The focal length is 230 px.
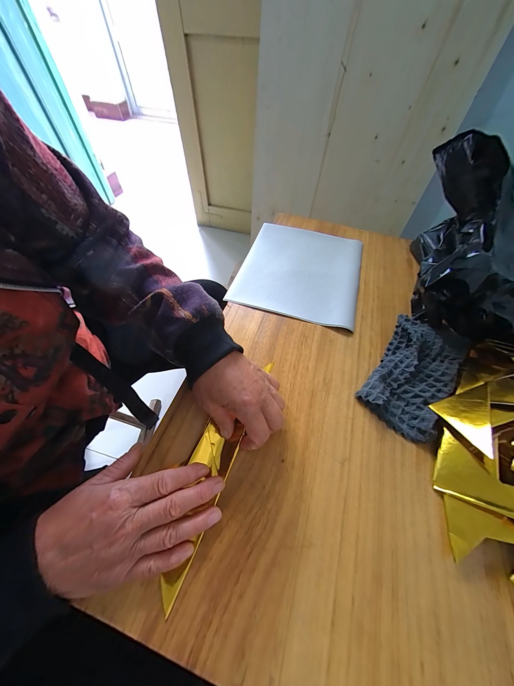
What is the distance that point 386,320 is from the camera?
38.0 cm

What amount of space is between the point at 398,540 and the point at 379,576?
0.117ft

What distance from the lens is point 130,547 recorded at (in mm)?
193

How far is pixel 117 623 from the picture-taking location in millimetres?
187

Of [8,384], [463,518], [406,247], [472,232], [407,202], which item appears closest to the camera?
[8,384]

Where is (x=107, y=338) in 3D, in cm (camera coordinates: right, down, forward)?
(-26.8, -0.9, 41.7)

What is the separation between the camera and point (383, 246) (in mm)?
487

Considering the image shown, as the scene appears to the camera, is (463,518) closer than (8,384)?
No

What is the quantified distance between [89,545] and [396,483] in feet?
0.948

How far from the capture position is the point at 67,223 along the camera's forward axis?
213 mm

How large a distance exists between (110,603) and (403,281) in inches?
21.97

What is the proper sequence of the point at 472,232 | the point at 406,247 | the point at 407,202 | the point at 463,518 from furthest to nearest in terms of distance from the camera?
the point at 407,202
the point at 406,247
the point at 472,232
the point at 463,518

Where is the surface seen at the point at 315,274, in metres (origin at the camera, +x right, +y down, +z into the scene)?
(0.107, -0.126, 0.430)

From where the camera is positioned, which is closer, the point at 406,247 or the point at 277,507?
the point at 277,507

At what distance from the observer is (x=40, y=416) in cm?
25.1

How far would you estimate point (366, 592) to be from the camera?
20.2 centimetres

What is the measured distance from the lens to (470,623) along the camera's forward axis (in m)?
0.195

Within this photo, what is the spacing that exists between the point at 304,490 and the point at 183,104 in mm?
1242

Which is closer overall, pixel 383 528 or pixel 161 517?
pixel 161 517

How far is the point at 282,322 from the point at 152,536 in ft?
0.950

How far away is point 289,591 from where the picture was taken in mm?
201

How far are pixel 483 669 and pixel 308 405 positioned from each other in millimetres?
235

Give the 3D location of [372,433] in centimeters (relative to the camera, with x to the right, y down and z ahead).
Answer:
(13.7, 10.8, 27.8)
